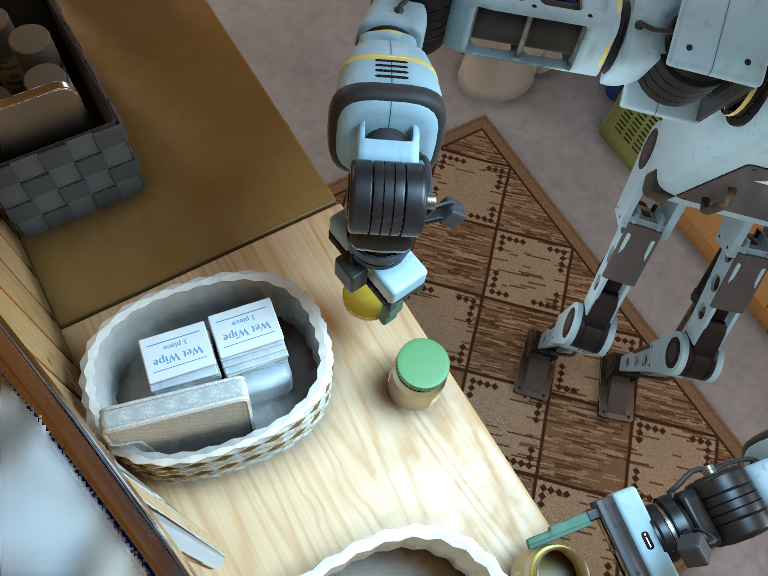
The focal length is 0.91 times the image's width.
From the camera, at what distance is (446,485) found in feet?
2.827

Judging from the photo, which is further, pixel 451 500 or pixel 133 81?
pixel 133 81

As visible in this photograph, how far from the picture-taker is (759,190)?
96.1cm

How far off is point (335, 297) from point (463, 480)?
0.956ft

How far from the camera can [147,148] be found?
1039 mm

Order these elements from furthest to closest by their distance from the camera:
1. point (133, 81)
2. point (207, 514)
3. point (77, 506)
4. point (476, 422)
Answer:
point (133, 81) > point (476, 422) > point (207, 514) > point (77, 506)

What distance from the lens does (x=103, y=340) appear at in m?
0.792

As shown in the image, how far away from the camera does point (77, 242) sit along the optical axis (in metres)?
0.965

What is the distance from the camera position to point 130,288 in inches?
37.12

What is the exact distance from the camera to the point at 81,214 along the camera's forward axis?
98.0cm

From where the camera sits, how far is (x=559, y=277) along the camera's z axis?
2023 mm

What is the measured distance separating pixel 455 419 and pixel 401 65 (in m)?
0.446

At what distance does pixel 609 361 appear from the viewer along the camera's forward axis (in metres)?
1.863

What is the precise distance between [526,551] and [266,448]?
319 mm

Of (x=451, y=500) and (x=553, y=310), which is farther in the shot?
(x=553, y=310)

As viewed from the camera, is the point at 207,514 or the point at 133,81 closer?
the point at 207,514

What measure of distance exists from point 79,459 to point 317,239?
2.959 ft

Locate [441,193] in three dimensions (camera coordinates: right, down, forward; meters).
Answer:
(0.172, -0.283, 2.110)

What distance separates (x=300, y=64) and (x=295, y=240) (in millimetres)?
1458

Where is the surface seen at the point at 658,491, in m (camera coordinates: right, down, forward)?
(0.696, 0.516, 1.785)

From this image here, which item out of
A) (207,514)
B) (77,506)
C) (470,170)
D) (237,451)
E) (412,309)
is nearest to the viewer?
(77,506)

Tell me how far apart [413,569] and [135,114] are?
2.487 ft

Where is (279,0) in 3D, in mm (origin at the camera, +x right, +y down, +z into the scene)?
(-355, -976, 2391)
